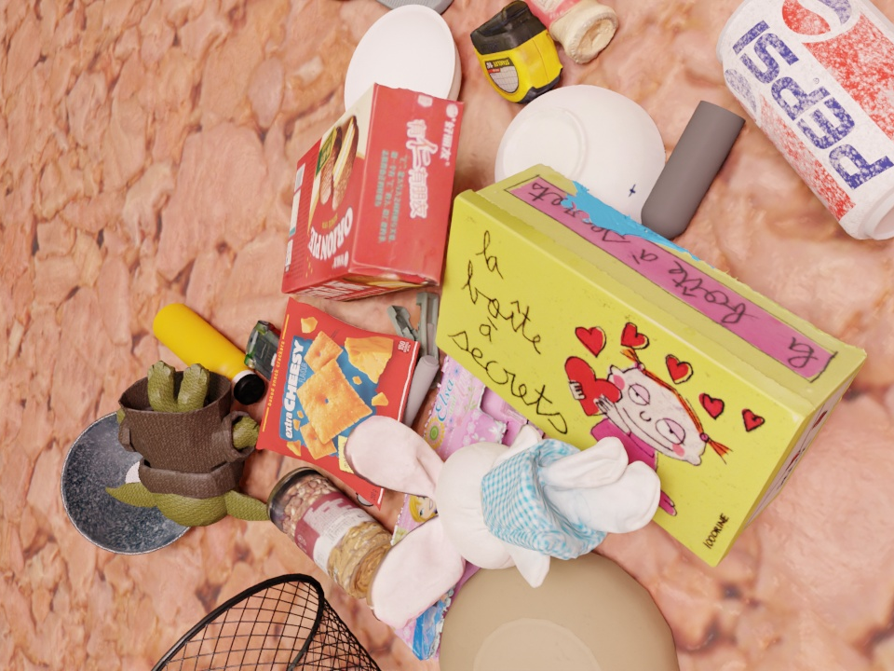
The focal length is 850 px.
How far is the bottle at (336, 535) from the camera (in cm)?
67.5
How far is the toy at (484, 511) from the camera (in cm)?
50.0
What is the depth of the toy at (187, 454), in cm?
75.1
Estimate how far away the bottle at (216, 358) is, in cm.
80.2
